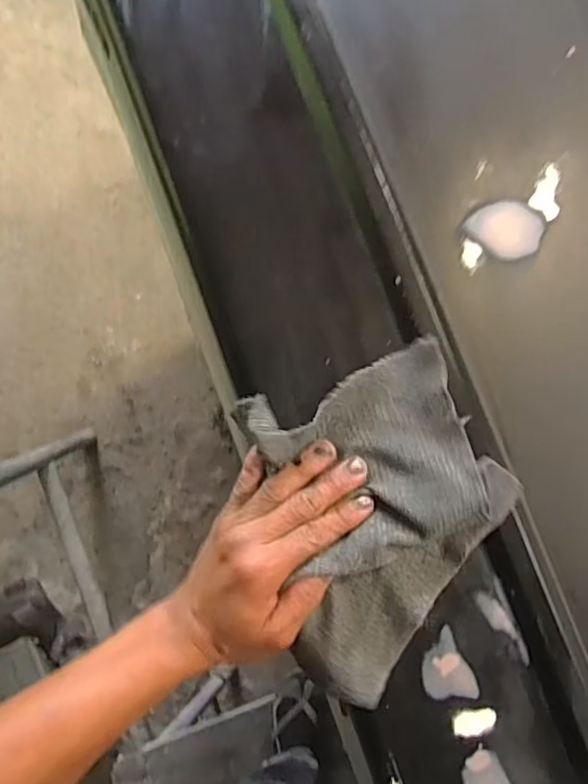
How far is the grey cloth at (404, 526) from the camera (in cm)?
37.4
